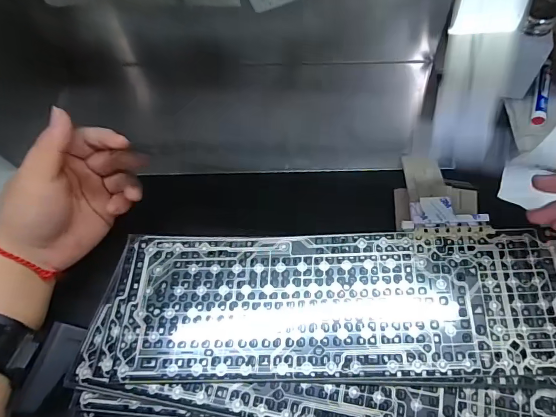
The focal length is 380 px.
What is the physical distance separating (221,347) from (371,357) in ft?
0.391

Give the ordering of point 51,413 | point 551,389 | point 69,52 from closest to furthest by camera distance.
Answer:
point 551,389, point 51,413, point 69,52

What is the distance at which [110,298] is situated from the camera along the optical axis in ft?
1.121

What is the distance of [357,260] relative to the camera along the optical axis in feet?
1.031

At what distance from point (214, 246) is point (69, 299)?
0.647 ft

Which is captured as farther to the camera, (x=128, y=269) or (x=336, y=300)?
(x=128, y=269)

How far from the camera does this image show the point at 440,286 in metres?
0.290

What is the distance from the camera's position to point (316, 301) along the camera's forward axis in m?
0.307

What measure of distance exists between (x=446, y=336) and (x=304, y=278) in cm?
12.4

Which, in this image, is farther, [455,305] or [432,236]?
[432,236]

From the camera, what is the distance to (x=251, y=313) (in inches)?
12.32

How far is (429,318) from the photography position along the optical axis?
0.922ft

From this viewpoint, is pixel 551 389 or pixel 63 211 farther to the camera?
pixel 63 211

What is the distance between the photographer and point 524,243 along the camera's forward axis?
0.959ft

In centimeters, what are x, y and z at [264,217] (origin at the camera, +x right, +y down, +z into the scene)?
(-1.5, 1.7, 61.5)

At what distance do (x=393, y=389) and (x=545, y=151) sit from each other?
0.303 m

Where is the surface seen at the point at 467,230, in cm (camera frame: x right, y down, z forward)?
(16.7, 2.0, 30.7)

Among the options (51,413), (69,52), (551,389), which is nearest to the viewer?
(551,389)

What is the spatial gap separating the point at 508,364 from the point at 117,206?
34.8cm

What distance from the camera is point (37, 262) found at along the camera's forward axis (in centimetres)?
33.5

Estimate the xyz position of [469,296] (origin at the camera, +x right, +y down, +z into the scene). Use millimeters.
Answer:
(156, 72, 282)

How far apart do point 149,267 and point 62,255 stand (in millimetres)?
71

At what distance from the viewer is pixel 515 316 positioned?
10.58 inches
